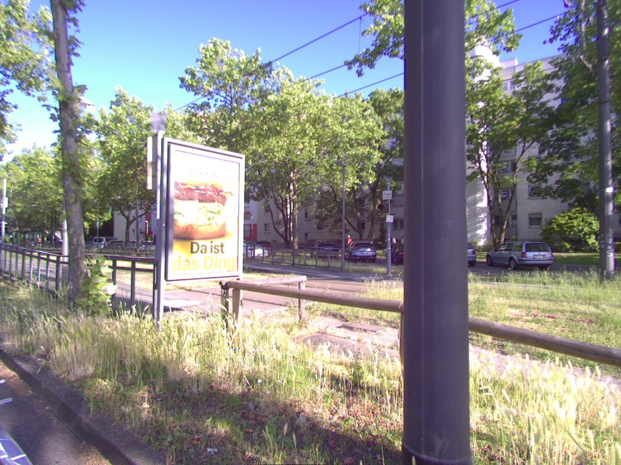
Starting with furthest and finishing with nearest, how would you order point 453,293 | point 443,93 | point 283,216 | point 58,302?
point 283,216
point 453,293
point 58,302
point 443,93

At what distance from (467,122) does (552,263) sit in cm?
2063

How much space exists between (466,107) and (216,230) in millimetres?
4502

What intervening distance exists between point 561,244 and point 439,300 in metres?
35.7

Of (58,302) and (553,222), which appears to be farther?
(553,222)

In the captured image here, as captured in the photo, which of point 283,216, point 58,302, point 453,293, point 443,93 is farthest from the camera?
point 283,216

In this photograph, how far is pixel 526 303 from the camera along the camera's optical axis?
854 cm

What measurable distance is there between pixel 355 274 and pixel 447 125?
14.1 metres

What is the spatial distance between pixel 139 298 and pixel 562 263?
2391 centimetres

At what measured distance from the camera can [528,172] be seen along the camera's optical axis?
1312 inches

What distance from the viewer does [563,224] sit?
1314 inches

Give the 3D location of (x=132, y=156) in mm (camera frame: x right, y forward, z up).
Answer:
(-13468, 28655, 5569)

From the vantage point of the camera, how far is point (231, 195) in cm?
612

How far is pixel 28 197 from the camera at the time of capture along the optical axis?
4743cm

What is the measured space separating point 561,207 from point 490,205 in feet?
19.8

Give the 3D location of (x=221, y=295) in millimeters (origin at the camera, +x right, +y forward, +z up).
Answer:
(-2249, 9699, -1539)

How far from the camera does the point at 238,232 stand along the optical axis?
6.14 metres

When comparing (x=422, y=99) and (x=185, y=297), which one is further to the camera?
(x=185, y=297)

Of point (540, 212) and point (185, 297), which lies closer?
point (185, 297)

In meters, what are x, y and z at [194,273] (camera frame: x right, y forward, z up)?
(-1.72, 5.63, -0.59)

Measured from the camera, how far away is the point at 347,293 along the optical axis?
33.2 ft

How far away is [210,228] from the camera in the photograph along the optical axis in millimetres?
5775

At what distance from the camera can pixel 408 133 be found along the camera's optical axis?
2.09 meters
